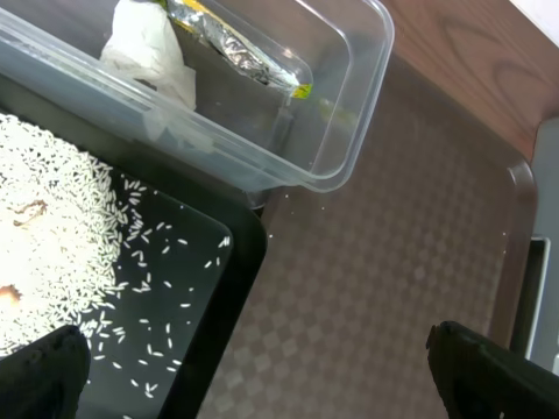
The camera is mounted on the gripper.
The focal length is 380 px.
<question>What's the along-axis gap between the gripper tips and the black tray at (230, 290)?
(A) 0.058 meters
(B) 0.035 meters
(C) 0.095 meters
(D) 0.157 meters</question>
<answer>(D) 0.157 meters</answer>
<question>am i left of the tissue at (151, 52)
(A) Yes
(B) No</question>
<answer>(B) No</answer>
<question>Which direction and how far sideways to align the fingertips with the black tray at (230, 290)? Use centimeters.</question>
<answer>1.9 centimeters to the left</answer>
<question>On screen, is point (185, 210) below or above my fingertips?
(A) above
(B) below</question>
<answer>(A) above</answer>
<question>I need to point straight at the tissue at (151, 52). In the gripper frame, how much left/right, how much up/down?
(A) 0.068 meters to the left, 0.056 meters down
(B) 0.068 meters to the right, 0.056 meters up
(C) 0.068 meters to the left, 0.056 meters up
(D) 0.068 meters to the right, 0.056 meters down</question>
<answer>(C) 0.068 meters to the left, 0.056 meters up</answer>
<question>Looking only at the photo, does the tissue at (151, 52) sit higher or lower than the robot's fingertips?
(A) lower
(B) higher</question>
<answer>(B) higher</answer>
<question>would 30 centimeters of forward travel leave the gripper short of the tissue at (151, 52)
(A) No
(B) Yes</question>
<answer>(A) No</answer>
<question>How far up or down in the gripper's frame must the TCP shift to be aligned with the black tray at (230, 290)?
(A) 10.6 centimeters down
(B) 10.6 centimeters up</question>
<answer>(A) 10.6 centimeters down</answer>
